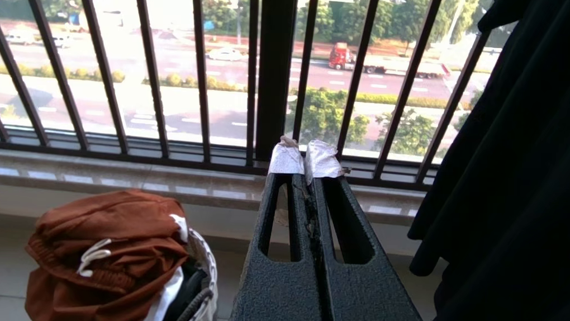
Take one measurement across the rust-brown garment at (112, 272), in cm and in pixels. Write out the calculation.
Real size: about 27.1 cm
Edges: (32, 272), (173, 272)
Apparent size = 173 - 32 = 141 px
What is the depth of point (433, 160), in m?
1.085
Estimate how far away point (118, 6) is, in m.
0.817
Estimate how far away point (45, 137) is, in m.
1.069
